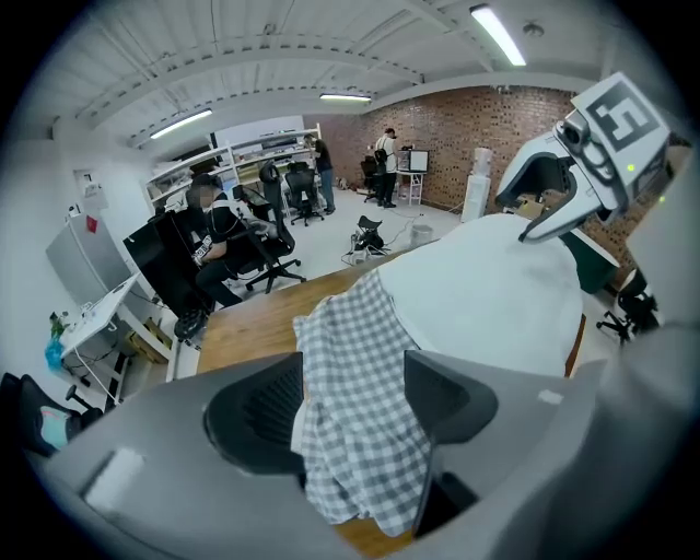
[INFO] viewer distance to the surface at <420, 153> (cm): 266
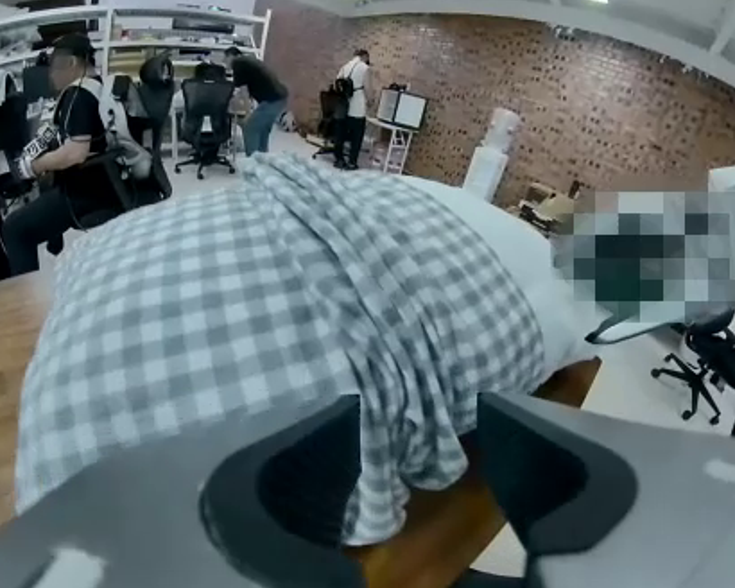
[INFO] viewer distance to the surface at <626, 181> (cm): 186
